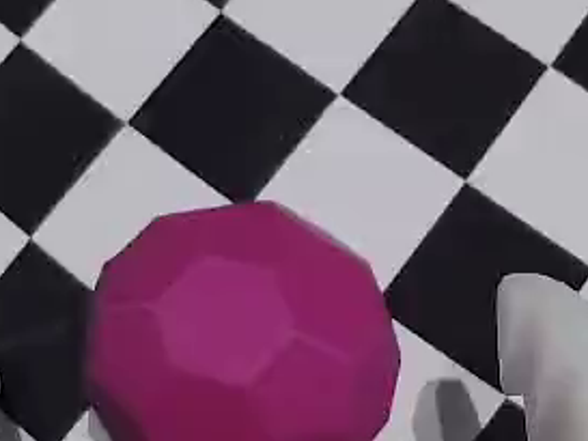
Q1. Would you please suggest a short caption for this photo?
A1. Pink faceted object over a checkered surface

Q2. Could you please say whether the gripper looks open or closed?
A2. The gripper appears to be open, with its visible grey parts spaced apart.

Q3. ok so the pink ball located at (248, 358) and the spot at pixel (59, 143), which one is further away from the camera in this shot
A3. spot at pixel (59, 143)

Q4. From where this photo was taken, how far away is the spot at pixel (539, 336) in inches? Roughly is fine. Number only.
A4. 4

Q5. How far away from the viewer does the spot at pixel (317, 297) sit in inches? Roughly is fine. Number only.
A5. 5

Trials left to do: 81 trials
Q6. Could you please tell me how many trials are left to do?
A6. There are 81 trials left to do.

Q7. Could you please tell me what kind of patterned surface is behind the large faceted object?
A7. The faceted object is in front of a black and white checkered surface.

Q8. Under 3 inches from the camera, the spot at pixel (143, 242)? Reply YES or NO.
A8. NO.

